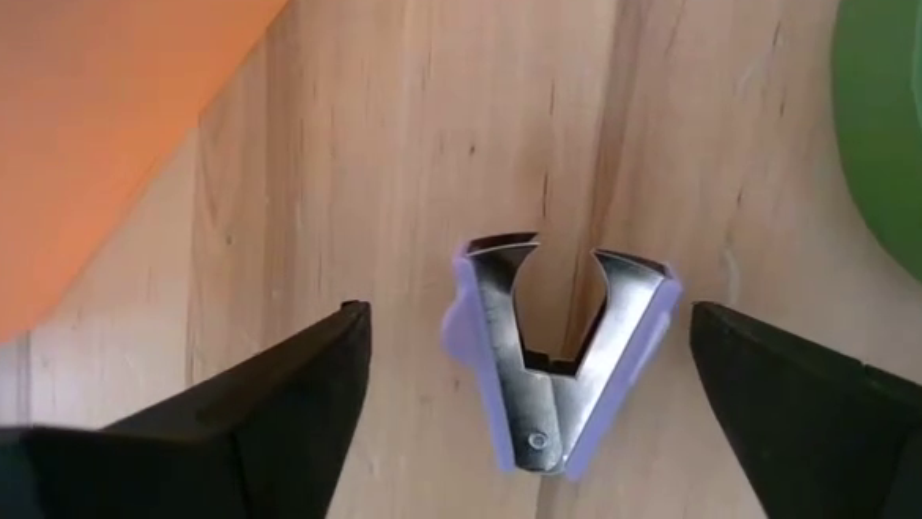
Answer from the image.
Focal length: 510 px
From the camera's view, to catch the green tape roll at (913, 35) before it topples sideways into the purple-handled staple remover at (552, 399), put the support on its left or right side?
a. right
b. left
b. left
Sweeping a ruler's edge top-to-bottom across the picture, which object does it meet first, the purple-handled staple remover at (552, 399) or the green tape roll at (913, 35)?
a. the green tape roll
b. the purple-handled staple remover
a. the green tape roll
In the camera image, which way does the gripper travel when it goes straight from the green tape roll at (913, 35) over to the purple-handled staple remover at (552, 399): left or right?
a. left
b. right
a. left
